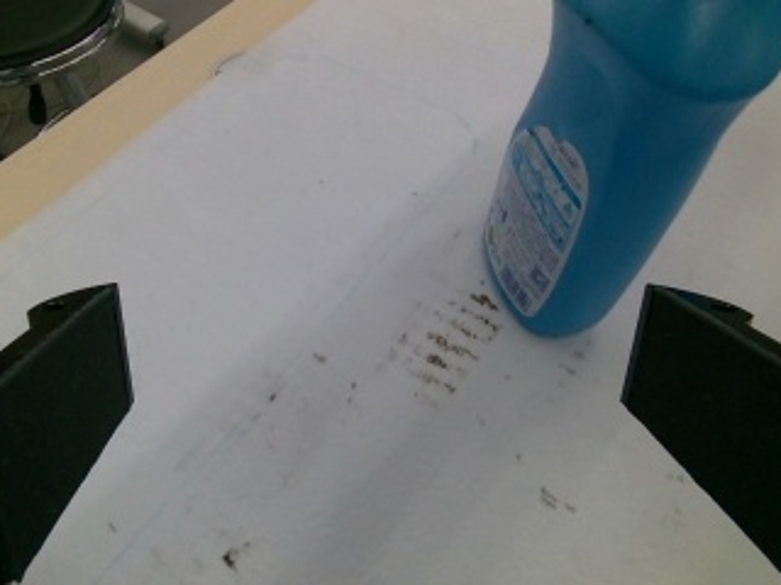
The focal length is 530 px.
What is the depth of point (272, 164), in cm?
35.5
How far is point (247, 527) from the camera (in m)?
0.24
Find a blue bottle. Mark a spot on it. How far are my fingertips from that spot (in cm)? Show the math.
Where the fingertips would meet: at (374, 327), depth ≈ 11.4 cm
Blue bottle: at (662, 64), depth ≈ 14.9 cm
Forward = object depth − fingertip depth = 14.9 − 11.4 = 3.5 cm
Right of the fingertips ≈ 8.5 cm
Down from the fingertips ≈ -7.2 cm
Total distance = √(forward² + right² + down²) = √(3.5² + 8.5² + (-7.2)²) = 11.7 cm
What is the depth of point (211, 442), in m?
0.26
